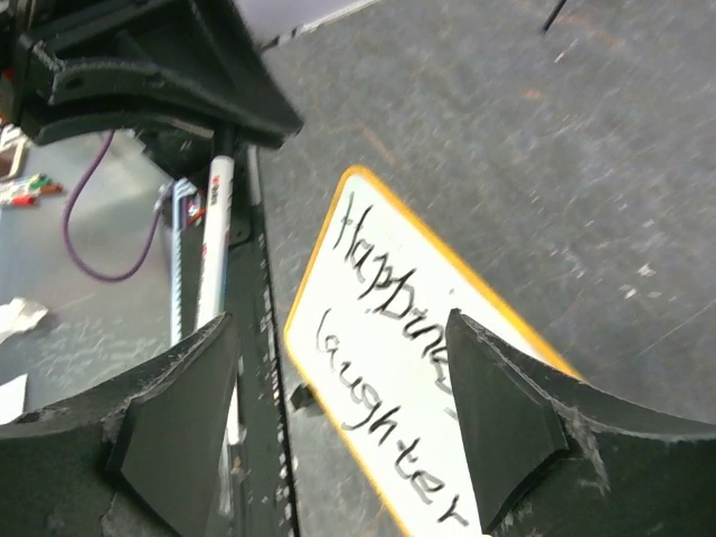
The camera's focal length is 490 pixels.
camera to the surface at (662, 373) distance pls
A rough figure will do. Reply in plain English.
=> The surface at (662, 373) appears at a camera distance of 38 centimetres.
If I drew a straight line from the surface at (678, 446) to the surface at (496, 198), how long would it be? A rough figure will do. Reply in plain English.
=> distance from the surface at (678, 446) to the surface at (496, 198) is roughly 47 centimetres
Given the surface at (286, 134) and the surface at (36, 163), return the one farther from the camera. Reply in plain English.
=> Of the surface at (286, 134) and the surface at (36, 163), the one with the larger depth is the surface at (36, 163).
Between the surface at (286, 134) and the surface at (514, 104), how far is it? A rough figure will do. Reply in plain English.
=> The estimated distance from the surface at (286, 134) to the surface at (514, 104) is 37 centimetres.
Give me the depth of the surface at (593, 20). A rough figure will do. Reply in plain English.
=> In camera coordinates, the surface at (593, 20) has a depth of 55 centimetres.
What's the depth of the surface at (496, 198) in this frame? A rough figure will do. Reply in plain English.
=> The image puts the surface at (496, 198) at a depth of 49 centimetres.
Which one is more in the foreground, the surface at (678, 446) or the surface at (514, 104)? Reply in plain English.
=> Between the surface at (678, 446) and the surface at (514, 104), the one closer to the camera is the surface at (678, 446).
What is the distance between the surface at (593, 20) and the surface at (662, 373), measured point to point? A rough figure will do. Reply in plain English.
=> The straight-line distance between the surface at (593, 20) and the surface at (662, 373) is 40 centimetres.
